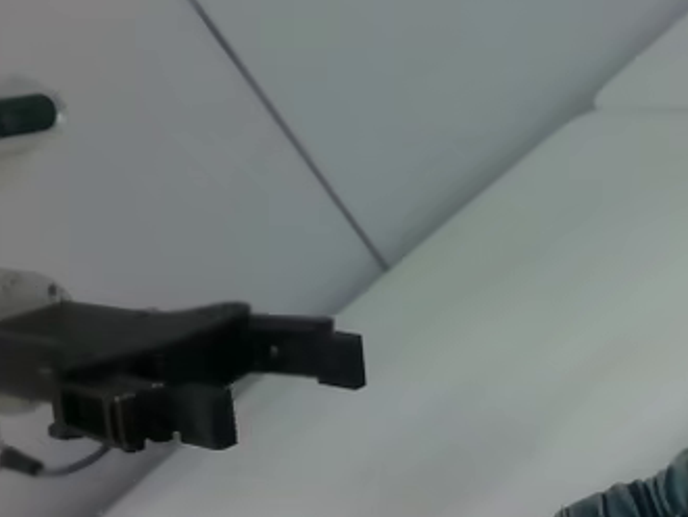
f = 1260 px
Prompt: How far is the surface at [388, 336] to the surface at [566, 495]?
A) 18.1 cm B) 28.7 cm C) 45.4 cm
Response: B) 28.7 cm

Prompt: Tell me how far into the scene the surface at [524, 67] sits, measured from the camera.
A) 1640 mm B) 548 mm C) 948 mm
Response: C) 948 mm

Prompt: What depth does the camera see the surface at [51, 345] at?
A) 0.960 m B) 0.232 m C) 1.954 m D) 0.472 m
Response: D) 0.472 m

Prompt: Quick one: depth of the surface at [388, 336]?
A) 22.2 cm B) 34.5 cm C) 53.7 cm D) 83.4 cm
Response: D) 83.4 cm

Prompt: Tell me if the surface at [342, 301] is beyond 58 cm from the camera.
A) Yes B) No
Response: A) Yes

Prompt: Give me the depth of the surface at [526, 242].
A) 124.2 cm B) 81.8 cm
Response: B) 81.8 cm

